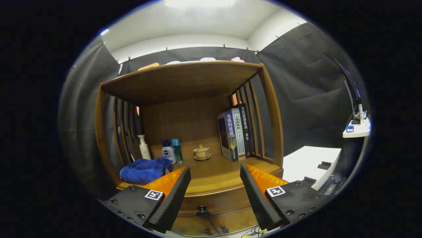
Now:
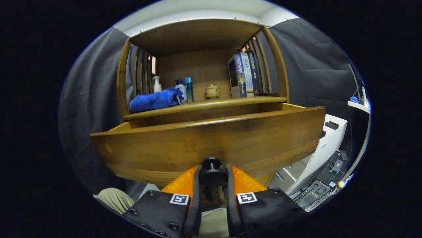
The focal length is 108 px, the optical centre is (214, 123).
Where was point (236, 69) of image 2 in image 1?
[227, 131]
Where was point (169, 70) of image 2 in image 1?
[154, 123]
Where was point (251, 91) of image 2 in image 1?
[243, 154]
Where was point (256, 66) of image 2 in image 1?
[248, 124]
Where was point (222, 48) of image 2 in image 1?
[210, 97]
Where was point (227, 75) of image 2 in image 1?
[217, 131]
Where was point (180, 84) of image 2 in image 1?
[168, 146]
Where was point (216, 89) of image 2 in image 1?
[206, 152]
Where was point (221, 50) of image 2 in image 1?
[209, 99]
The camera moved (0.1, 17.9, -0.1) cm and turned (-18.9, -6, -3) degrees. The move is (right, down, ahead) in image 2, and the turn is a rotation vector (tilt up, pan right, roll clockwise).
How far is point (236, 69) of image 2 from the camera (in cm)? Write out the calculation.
Same point in image 1: (227, 131)
Lens distortion: too large to triangulate
Estimated depth ~ 42.1 cm
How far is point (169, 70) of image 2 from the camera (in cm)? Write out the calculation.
Same point in image 1: (154, 123)
Lens distortion: too large to triangulate
Estimated depth ~ 54.7 cm
